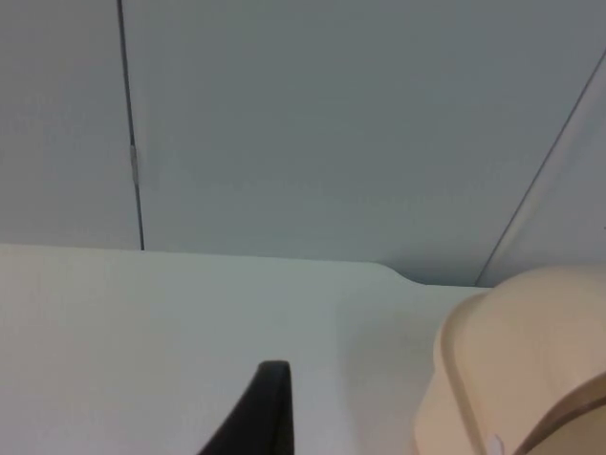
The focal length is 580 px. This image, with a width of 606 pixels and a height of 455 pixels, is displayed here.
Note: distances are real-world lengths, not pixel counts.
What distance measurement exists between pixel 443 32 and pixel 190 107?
224mm

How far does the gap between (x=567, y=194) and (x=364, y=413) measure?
31.4 cm

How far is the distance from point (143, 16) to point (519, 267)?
0.504 meters

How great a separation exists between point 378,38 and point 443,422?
0.310 m

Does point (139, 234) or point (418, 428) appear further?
point (139, 234)

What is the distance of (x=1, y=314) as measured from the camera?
0.567 metres

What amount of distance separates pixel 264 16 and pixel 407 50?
0.123 m

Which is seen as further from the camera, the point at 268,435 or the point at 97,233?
the point at 97,233

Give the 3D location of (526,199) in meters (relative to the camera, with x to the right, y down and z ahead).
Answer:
(0.237, -0.030, 0.627)

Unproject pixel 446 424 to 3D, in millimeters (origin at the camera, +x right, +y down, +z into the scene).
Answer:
(108, 149, 441)

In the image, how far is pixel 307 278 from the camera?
0.658 m

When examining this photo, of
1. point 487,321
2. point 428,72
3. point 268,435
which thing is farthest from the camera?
point 428,72

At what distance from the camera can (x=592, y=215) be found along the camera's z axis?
25.56 inches

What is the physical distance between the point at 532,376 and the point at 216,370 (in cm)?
29.9

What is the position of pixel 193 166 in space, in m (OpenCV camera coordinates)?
(-0.106, -0.059, 0.571)

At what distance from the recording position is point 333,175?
58.9 cm

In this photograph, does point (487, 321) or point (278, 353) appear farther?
point (278, 353)

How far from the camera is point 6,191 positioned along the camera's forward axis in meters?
0.581

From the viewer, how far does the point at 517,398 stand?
36.8 cm

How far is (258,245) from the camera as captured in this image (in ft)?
2.156

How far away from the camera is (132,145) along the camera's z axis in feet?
1.801

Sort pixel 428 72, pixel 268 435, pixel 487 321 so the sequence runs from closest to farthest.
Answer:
pixel 268 435, pixel 487 321, pixel 428 72

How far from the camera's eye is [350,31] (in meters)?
0.480
